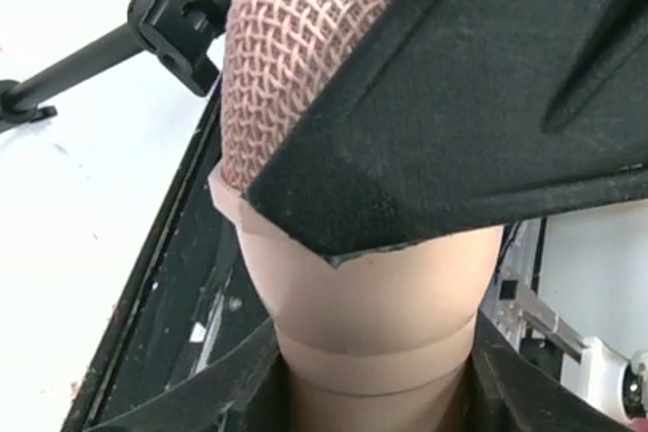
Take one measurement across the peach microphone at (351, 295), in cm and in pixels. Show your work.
Actual span ≈ 3.7 cm
Edge pixels: (273, 316), (493, 258)
Span in the image = √((493 - 273)² + (316 - 258)²) = 228 px
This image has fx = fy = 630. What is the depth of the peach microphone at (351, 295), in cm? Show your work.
Distance = focal length × actual span / span in the image = 630 × 3.7 / 228 = 10.2 cm
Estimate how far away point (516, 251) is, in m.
0.964
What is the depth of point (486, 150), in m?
0.073
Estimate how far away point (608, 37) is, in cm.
7.1
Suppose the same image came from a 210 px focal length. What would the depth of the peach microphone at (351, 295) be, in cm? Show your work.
Distance = focal length × actual span / span in the image = 210 × 3.7 / 228 = 3.4 cm
